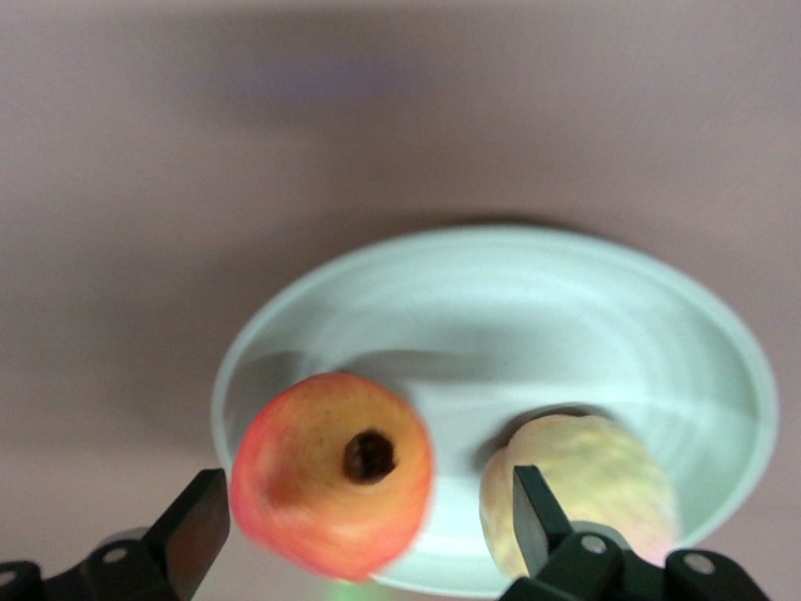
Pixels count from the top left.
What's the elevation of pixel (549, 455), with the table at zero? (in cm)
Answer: about 3.3 centimetres
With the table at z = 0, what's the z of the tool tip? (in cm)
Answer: about 6.5 centimetres
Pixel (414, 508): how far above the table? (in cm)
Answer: about 6.3 centimetres
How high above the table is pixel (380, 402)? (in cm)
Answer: about 3.9 centimetres
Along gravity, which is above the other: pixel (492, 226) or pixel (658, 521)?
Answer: pixel (658, 521)
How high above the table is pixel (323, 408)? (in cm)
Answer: about 4.8 centimetres
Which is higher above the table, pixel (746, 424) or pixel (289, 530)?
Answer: pixel (289, 530)
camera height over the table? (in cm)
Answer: about 16.7 centimetres
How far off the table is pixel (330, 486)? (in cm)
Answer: about 7.0 centimetres
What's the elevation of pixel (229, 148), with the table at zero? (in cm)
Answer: about 0.0 centimetres
